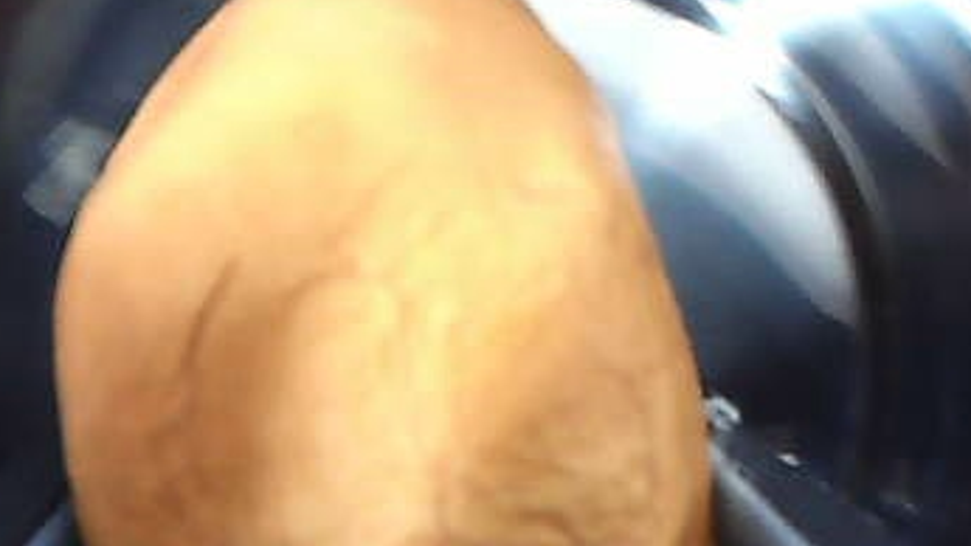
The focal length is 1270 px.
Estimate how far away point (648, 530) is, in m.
0.094
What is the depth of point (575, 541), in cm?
9.0
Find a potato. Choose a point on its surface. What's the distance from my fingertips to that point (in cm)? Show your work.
Where the fingertips would meet: at (437, 489), depth ≈ 12.3 cm
Potato: at (384, 426), depth ≈ 8.7 cm
Ahead = object depth − fingertip depth = 8.7 − 12.3 = -3.6 cm
Right of the fingertips ≈ -0.4 cm
Down from the fingertips ≈ -1.3 cm
Distance = √(ahead² + right² + down²) = √((-3.6)² + (-0.4)² + (-1.3)²) = 3.8 cm
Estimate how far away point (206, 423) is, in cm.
9.0
